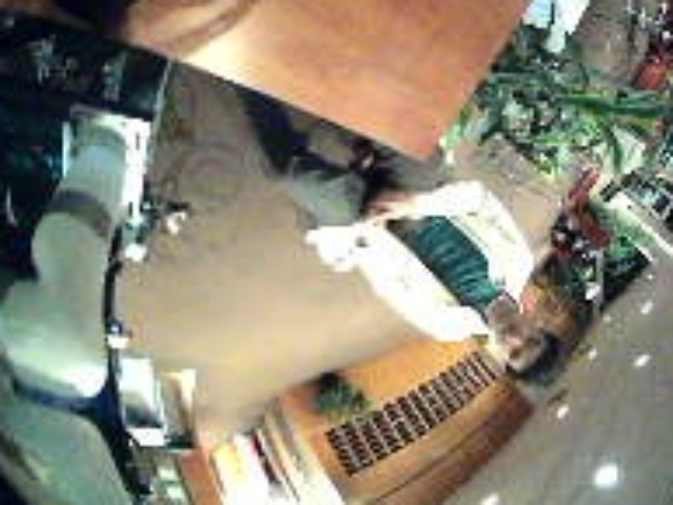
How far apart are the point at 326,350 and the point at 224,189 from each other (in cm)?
279.9

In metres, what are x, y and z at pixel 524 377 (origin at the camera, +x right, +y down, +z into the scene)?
(0.560, 0.436, 0.685)

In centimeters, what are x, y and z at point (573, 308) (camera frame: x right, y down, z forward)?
(614.1, 195.1, 540.7)

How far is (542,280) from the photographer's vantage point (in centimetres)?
624.8

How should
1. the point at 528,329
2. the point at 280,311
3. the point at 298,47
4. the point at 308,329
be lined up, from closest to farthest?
1. the point at 298,47
2. the point at 528,329
3. the point at 280,311
4. the point at 308,329

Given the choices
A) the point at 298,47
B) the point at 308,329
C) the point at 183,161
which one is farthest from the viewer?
the point at 308,329

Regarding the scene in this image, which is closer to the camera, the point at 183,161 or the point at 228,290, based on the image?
the point at 183,161

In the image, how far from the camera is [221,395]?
3.55 metres

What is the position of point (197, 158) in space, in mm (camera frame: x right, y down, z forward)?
(-635, -381, 1057)

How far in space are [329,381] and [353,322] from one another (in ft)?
6.46

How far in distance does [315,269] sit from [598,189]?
468.0 cm

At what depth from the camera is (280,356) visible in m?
3.13

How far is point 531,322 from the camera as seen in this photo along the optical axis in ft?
2.38

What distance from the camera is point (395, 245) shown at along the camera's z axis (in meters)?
0.86

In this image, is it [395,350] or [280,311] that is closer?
[280,311]

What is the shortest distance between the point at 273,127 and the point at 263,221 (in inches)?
35.27

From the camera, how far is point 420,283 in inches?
34.10

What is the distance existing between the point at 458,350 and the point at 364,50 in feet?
18.34

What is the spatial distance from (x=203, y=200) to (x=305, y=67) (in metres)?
1.14

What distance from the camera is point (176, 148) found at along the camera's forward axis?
0.98 metres

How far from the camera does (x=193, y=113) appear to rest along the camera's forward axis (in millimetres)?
899

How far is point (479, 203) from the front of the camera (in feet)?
2.72

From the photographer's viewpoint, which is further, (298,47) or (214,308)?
(214,308)
